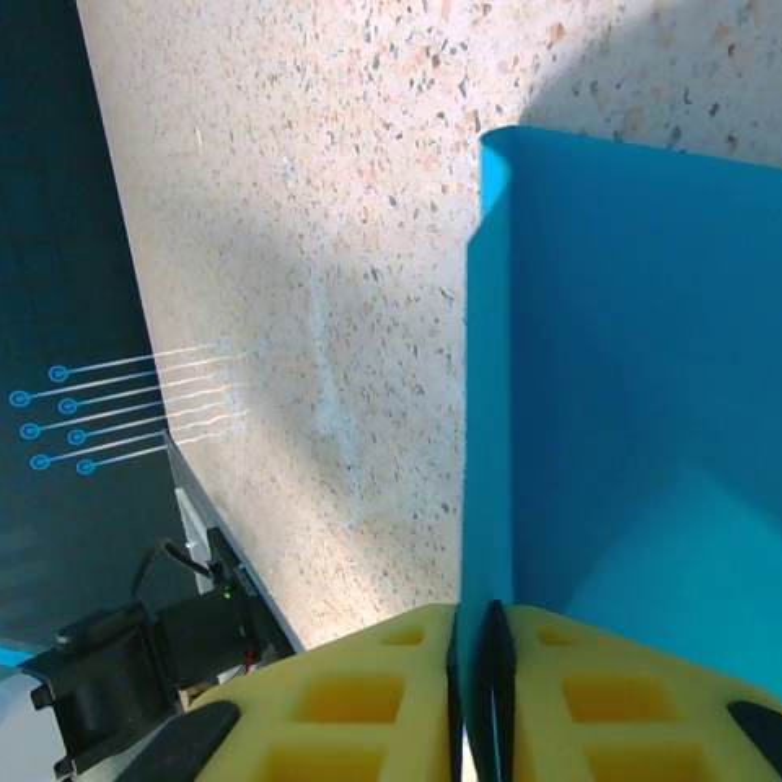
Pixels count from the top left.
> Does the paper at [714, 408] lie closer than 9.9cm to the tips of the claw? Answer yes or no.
yes
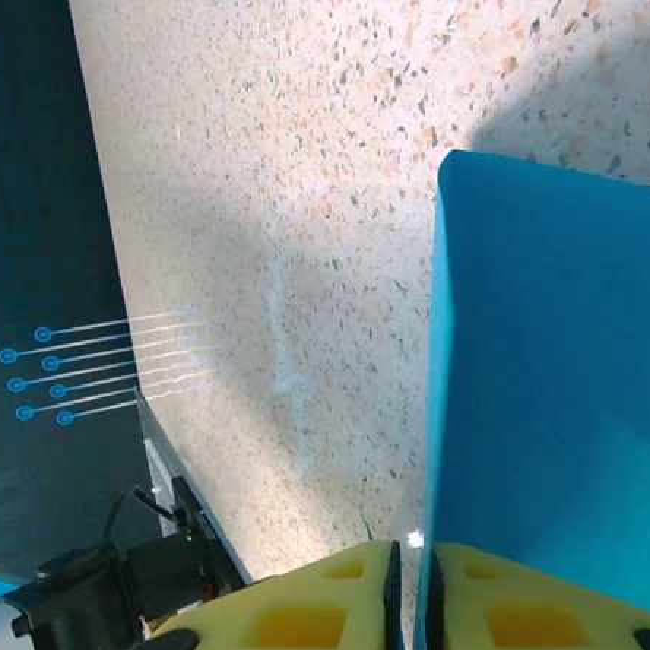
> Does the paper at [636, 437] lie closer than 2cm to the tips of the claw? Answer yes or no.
no
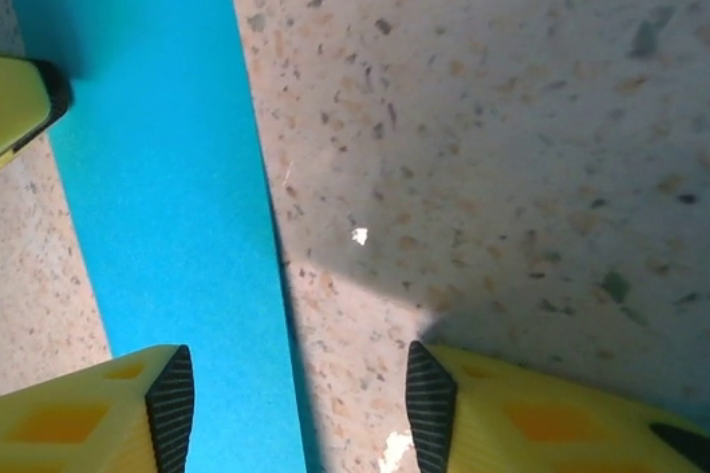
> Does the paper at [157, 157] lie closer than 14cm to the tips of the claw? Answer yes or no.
yes
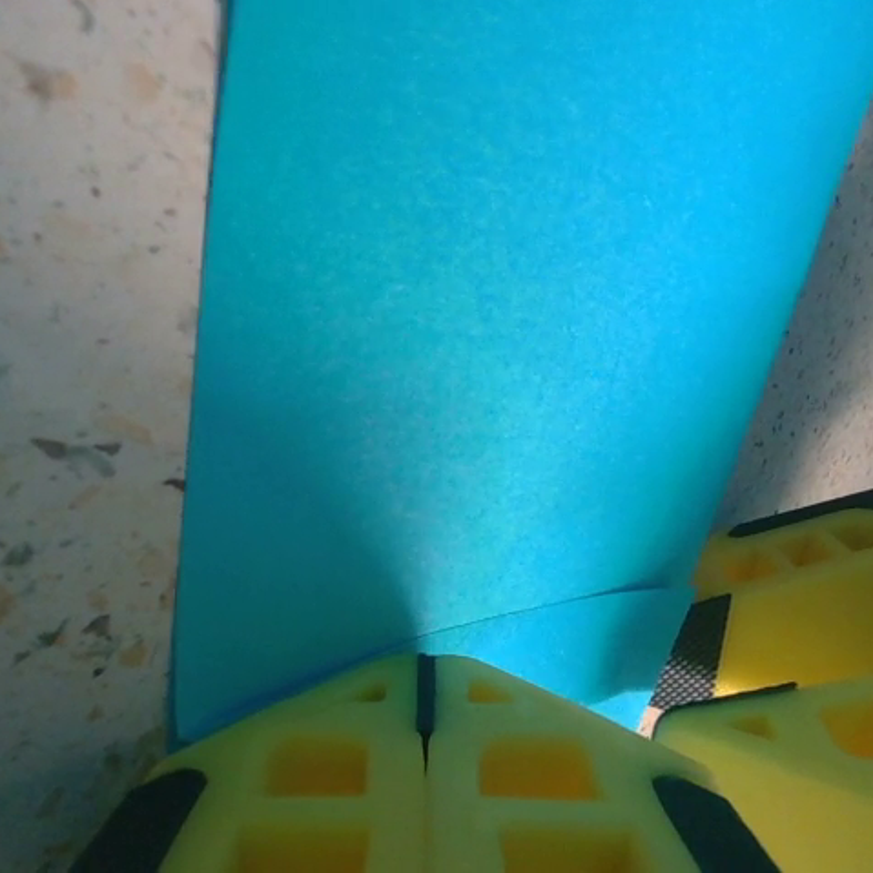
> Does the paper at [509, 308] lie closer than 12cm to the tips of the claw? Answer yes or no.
yes
